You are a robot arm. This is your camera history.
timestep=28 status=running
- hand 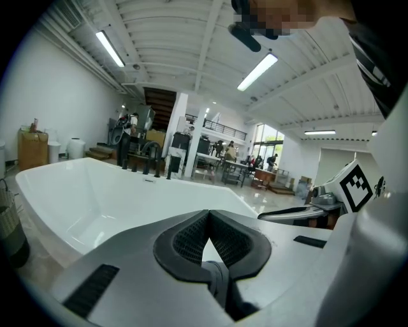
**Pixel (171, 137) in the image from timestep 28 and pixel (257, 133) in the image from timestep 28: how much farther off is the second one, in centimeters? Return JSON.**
{"estimate_cm": 193}

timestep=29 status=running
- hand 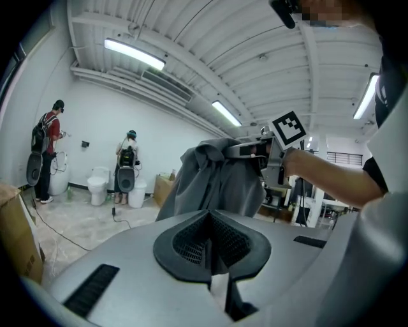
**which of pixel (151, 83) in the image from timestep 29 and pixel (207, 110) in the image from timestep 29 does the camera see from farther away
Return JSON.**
{"estimate": "pixel (207, 110) in the image from timestep 29"}

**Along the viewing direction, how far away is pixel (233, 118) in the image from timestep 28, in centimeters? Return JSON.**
{"estimate_cm": 506}

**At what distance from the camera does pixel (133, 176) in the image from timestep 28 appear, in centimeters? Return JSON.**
{"estimate_cm": 65}

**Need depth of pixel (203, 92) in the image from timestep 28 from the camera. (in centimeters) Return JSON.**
{"estimate_cm": 267}

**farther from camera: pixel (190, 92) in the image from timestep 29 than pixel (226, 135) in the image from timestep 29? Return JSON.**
{"estimate": false}

